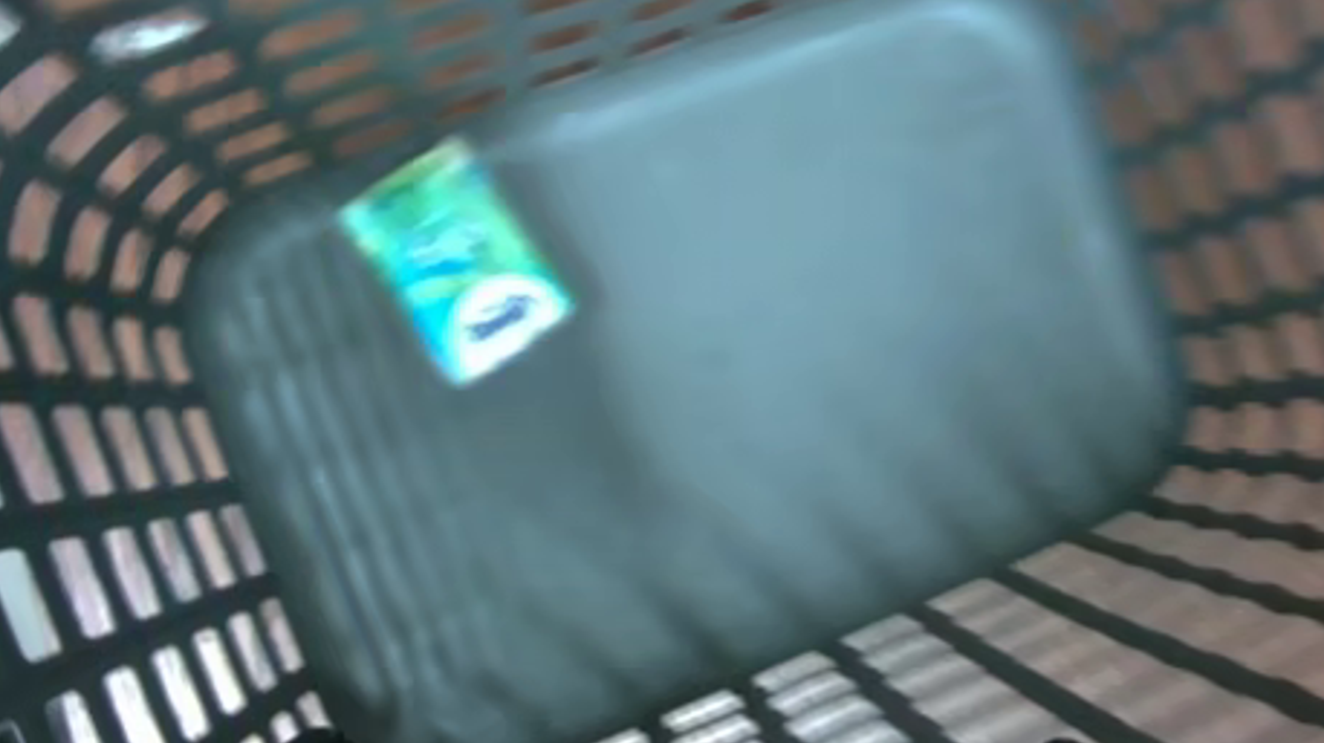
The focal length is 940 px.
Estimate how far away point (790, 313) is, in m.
0.371
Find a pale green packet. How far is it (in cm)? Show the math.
Location: (432, 226)
Opposite edges: (395, 170), (519, 352)
Size in pixels = √((519 - 395)² + (352 - 170)²) = 220 px
True size ≈ 7.5 cm
Depth = focal length × true size / size in pixels = 940 × 7.5 / 220 = 32.0 cm
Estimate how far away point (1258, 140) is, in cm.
30.9
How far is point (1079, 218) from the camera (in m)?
0.384
